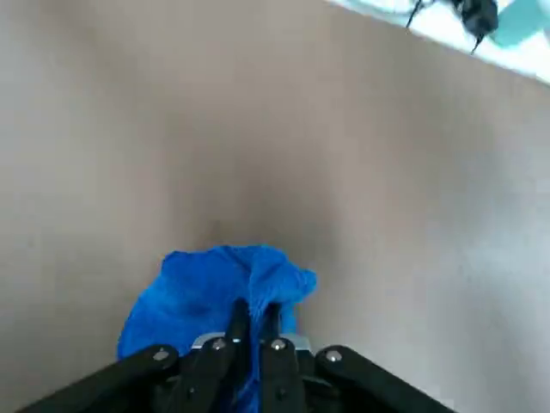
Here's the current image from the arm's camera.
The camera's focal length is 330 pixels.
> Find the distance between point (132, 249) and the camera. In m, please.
It's roughly 0.215 m from the lens.
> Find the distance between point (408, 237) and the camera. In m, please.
It's roughly 0.340 m from the lens.
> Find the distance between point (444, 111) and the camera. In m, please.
It's roughly 0.441 m from the lens.
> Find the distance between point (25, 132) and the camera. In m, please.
It's roughly 0.207 m from the lens.
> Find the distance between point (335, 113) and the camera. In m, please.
It's roughly 0.350 m from the lens.
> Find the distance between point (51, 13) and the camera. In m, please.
It's roughly 0.240 m from the lens.
